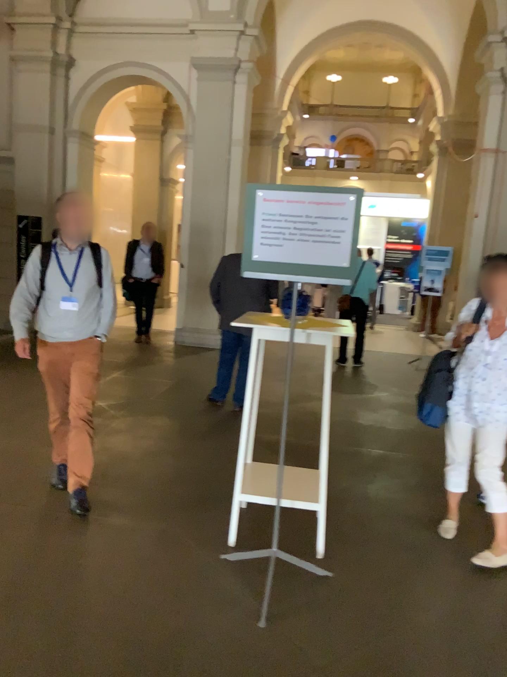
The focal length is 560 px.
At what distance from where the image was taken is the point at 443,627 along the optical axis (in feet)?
7.83

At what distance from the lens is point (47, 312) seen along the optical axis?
10.7 feet

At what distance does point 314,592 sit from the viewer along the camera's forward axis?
8.39 feet

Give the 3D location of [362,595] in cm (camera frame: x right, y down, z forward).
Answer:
(49, 119, 257)

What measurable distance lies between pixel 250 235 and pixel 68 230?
4.37 feet

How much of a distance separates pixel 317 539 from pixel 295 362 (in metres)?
0.96

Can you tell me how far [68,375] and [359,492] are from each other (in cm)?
199

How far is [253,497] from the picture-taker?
284cm

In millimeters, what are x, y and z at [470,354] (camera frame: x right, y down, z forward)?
(1188, 98, 3086)

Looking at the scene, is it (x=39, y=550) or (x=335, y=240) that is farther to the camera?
(x=39, y=550)

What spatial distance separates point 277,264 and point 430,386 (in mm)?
1236

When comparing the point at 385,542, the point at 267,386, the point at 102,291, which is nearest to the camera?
the point at 267,386

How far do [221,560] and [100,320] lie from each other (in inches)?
61.4

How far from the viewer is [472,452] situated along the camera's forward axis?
10.5 ft

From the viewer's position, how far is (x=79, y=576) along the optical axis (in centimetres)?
255

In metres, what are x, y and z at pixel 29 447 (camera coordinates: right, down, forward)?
(-1.62, 0.79, 4.02)

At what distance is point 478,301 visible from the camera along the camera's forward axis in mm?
3129

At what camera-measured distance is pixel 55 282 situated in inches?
127

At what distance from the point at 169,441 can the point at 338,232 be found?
8.51 ft

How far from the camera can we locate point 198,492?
11.6 ft

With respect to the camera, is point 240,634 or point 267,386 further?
point 267,386

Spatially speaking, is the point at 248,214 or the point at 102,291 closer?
the point at 248,214

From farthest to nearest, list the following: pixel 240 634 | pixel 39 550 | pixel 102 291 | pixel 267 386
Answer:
1. pixel 102 291
2. pixel 39 550
3. pixel 267 386
4. pixel 240 634
